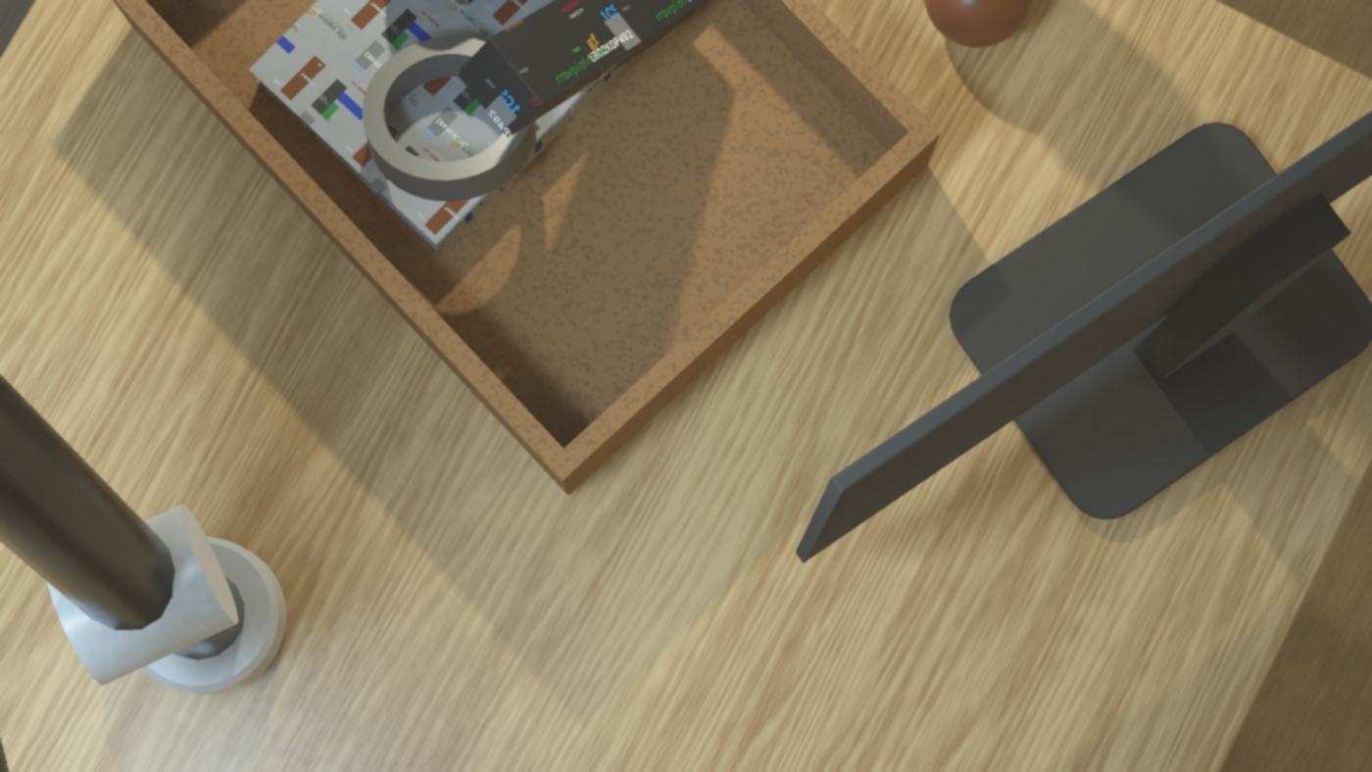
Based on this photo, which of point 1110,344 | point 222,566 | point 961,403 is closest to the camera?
point 961,403

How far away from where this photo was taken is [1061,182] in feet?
4.909

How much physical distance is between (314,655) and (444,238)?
0.261 meters

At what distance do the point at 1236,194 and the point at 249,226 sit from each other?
0.603 meters

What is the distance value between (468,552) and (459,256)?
181mm

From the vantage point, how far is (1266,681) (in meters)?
2.312

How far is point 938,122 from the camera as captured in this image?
150.2cm

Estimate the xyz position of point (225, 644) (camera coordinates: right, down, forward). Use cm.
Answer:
(-26.4, 14.8, 139.9)

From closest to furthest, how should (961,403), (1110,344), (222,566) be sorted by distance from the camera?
(961,403)
(1110,344)
(222,566)

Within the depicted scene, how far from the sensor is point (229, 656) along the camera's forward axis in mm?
1414

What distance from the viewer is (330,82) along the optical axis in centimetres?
147.5

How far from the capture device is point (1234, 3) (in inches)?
95.27

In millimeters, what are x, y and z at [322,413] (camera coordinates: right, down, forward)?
(-219, 17, 1472)

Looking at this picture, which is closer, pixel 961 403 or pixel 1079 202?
pixel 961 403

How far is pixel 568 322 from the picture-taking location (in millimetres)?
1479

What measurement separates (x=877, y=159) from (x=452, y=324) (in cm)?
27.9

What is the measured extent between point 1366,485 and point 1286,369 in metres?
0.928

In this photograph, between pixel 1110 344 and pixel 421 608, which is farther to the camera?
pixel 421 608

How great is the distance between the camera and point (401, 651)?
144.9cm

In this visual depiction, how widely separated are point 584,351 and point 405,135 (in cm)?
16.9

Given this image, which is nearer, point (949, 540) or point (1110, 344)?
point (1110, 344)

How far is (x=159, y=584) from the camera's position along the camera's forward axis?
1.218 meters

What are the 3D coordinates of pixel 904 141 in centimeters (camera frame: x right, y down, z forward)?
(12.7, -14.3, 142.3)
